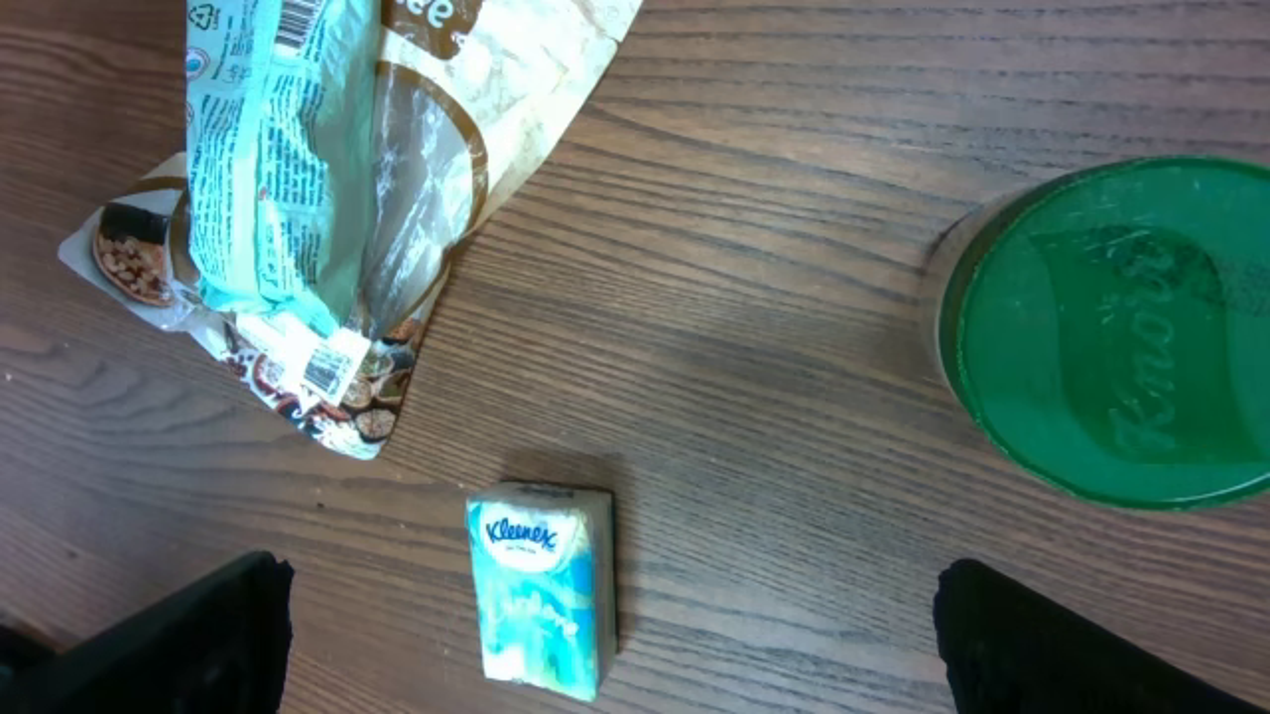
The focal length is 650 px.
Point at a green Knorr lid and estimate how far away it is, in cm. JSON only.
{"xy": [1104, 316], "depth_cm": 11.8}
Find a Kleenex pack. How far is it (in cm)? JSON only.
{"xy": [540, 526], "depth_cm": 23.2}
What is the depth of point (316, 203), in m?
0.21
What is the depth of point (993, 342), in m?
0.12
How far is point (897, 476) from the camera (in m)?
0.21
